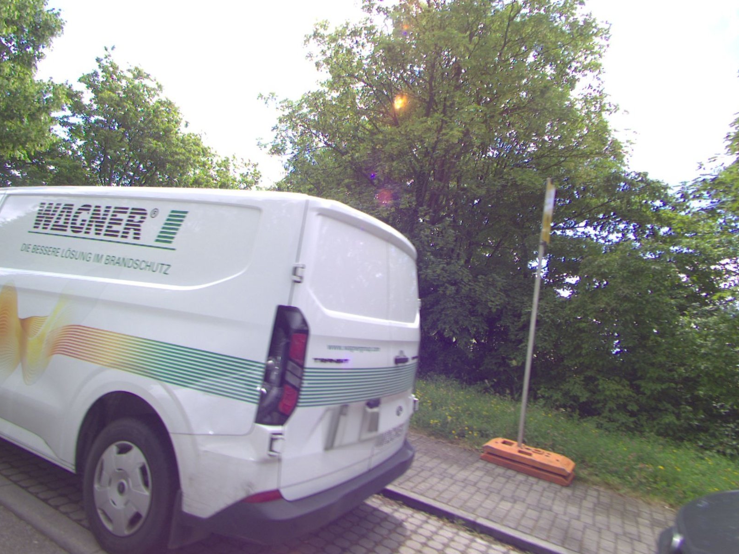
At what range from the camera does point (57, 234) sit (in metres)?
2.89

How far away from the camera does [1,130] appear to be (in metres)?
7.41

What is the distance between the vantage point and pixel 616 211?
528 inches

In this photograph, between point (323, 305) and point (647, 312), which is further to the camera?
point (647, 312)

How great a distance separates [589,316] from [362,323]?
7503mm

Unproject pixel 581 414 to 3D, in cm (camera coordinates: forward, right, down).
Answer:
(887, 404, 254)

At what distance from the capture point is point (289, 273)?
2.12 m

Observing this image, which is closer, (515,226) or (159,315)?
(159,315)

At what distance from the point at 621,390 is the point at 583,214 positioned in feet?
20.7

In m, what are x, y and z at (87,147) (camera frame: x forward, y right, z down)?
(27.06, -17.17, -7.57)

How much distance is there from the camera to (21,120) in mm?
7641

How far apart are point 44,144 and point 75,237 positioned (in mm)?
6402

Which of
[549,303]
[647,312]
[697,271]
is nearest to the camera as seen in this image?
[647,312]

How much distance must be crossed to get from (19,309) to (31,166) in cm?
2350

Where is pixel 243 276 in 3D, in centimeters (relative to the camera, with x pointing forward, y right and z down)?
(220, -62, 0)

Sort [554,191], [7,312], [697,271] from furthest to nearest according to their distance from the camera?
[697,271] → [554,191] → [7,312]

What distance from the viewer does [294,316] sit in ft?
6.79

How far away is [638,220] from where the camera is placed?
13.3m

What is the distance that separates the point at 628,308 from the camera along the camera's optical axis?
8.15 m

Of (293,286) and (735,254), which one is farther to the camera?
(735,254)

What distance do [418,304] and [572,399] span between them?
6.64 m

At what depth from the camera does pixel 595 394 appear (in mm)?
9269

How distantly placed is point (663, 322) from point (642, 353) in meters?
0.67
